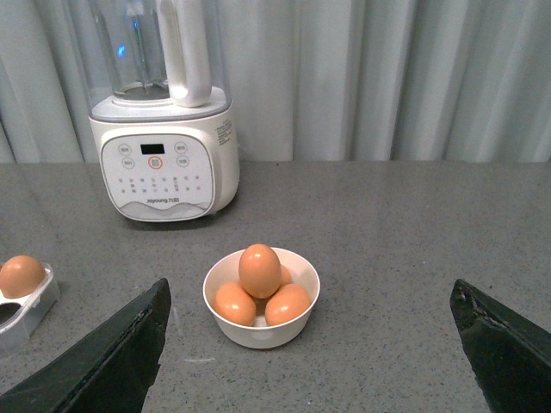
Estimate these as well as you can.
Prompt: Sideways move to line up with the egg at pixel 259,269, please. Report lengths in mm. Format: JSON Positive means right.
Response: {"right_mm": -25}

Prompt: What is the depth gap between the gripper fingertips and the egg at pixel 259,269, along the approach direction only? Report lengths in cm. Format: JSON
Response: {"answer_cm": 18.3}

